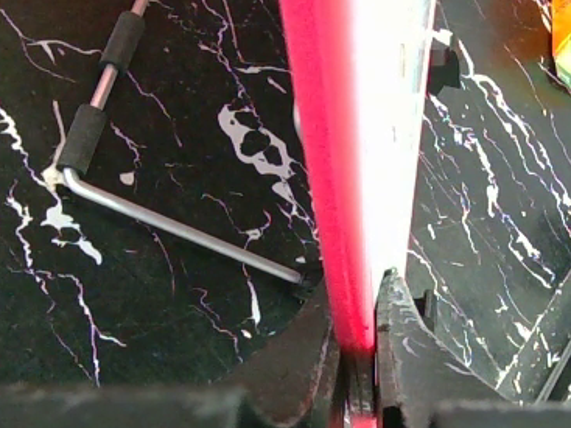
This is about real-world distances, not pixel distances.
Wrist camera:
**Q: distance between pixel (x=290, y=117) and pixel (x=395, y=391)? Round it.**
23 centimeters.

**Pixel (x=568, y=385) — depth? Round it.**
35 centimeters.

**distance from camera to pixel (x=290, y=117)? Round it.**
30 centimeters.

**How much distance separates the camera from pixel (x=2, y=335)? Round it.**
21 centimeters.

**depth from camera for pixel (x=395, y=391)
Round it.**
8 centimeters.

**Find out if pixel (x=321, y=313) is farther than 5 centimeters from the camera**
Yes.

